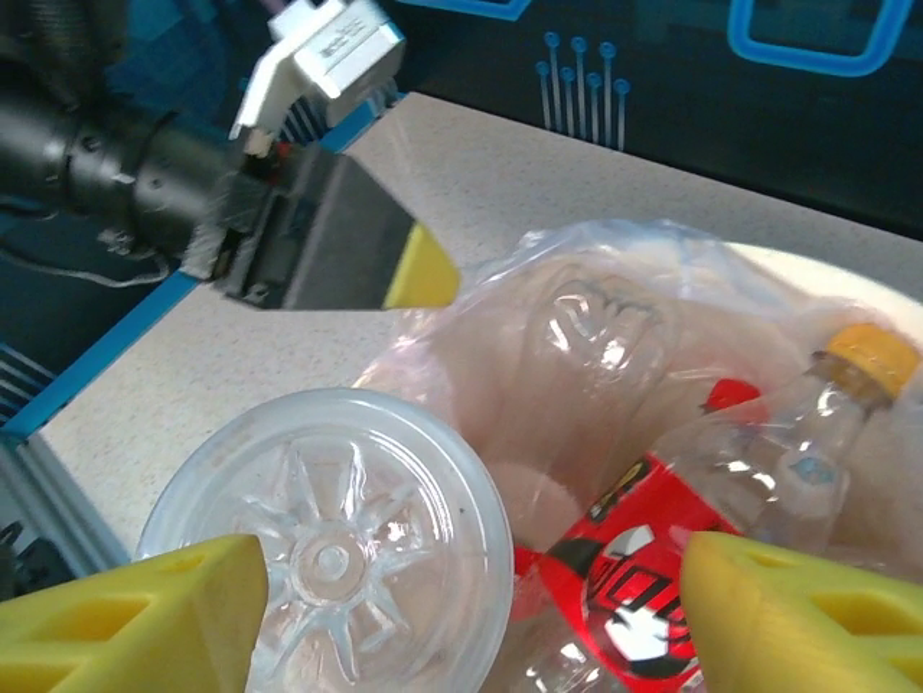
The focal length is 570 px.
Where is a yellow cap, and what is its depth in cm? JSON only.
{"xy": [866, 361], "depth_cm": 21.0}
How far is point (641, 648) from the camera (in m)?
0.188
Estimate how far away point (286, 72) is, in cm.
22.5
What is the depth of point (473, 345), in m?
0.241
